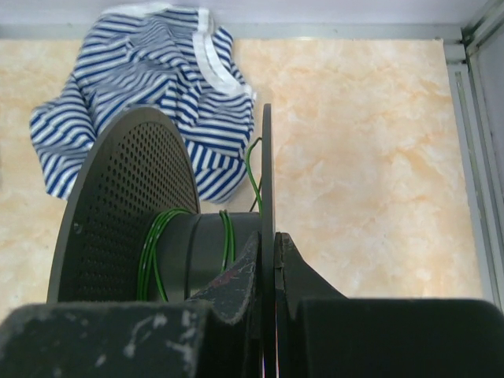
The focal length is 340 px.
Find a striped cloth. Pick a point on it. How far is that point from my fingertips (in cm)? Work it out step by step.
Where the fingertips would meet: pixel (273, 238), depth ≈ 14.9 cm
Striped cloth: pixel (153, 61), depth ≈ 37.2 cm
Ahead = object depth - fingertip depth = 37.2 - 14.9 = 22.3 cm
Right of the fingertips ≈ -13.8 cm
Down from the fingertips ≈ -16.3 cm
Total distance = sqrt(ahead^2 + right^2 + down^2) = sqrt(22.3^2 + (-13.8)^2 + (-16.3)^2) = 30.9 cm
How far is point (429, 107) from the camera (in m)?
0.418
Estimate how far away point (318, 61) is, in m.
0.420
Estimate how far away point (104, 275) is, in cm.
13.4
